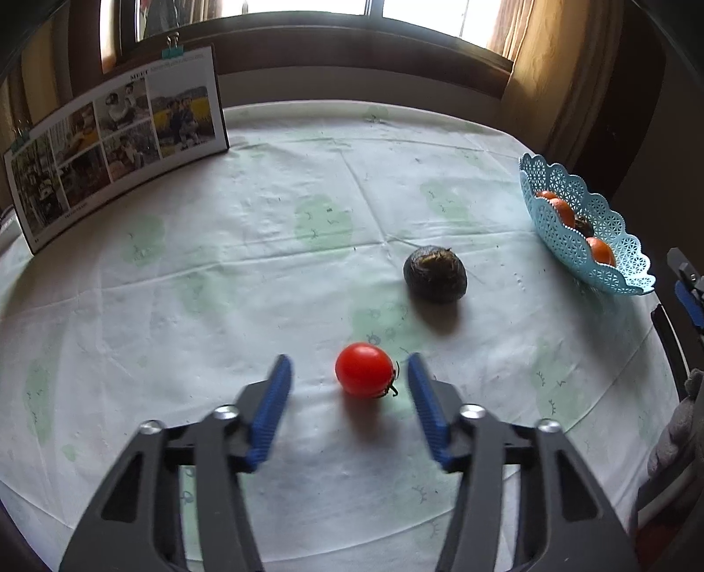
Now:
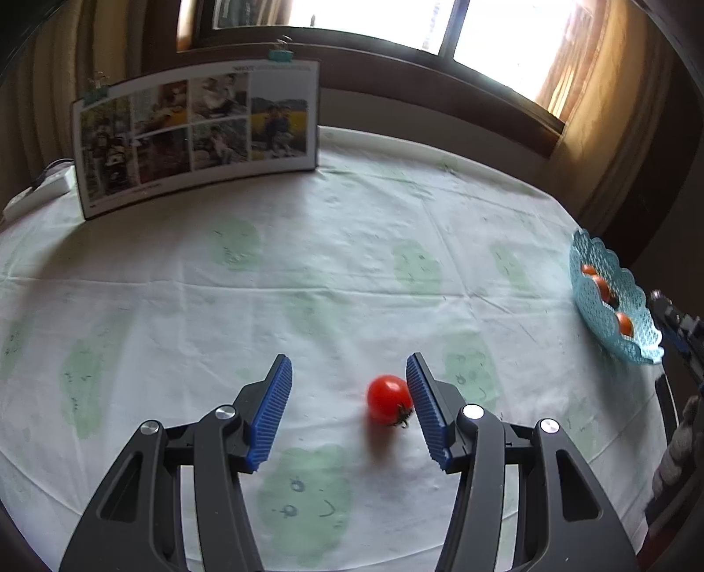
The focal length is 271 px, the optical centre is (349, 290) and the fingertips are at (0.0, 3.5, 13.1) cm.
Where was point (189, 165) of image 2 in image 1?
[108, 178]
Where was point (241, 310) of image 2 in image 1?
[143, 302]
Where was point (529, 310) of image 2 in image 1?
[472, 248]
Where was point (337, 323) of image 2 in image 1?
[225, 296]
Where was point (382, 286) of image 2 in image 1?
[278, 248]
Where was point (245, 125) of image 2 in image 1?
[150, 126]
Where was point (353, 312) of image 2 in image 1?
[244, 282]
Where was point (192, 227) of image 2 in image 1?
[111, 235]
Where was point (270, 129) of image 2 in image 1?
[174, 123]
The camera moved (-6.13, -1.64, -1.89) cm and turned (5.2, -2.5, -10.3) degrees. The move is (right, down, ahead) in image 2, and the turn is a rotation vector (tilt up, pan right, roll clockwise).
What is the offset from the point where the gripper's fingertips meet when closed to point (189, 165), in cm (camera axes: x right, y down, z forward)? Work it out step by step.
Same point in image 1: (108, 178)
Lens distortion: too large to triangulate
Estimated depth: about 22.9 cm
Right of the camera: about -17.0 cm
Down from the camera: about -13.4 cm
From the fingertips = (right, down, depth) - fingertips = (-17.0, -13.4, 22.9) - (0.0, 3.5, 13.1) = (-17.0, -16.9, 9.8) cm
If I closed now, would that point be between the fingertips? no
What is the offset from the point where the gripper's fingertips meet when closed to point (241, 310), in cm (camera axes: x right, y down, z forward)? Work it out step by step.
Same point in image 1: (143, 302)
Lens distortion: too large to triangulate
Estimated depth: about 16.6 cm
Right of the camera: about -7.0 cm
Down from the camera: about 1.3 cm
From the fingertips = (right, down, depth) - fingertips = (-7.0, 1.3, 16.6) - (0.0, 3.5, 13.1) = (-7.0, -2.2, 3.5) cm
If I closed now, would that point be between the fingertips? no
